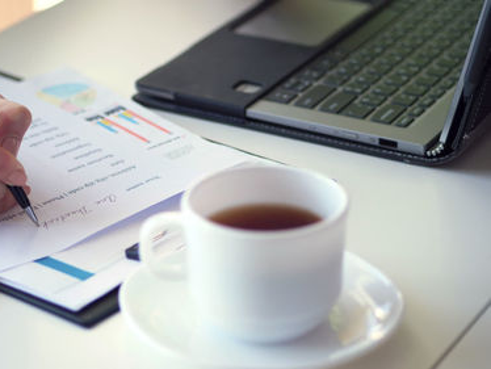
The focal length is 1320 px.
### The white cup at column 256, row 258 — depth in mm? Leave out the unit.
628

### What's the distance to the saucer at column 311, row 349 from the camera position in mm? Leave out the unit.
655

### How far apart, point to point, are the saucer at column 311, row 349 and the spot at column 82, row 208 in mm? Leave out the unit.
209

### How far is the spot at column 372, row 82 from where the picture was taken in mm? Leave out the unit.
921

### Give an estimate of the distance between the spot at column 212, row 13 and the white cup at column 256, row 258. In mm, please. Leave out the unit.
531

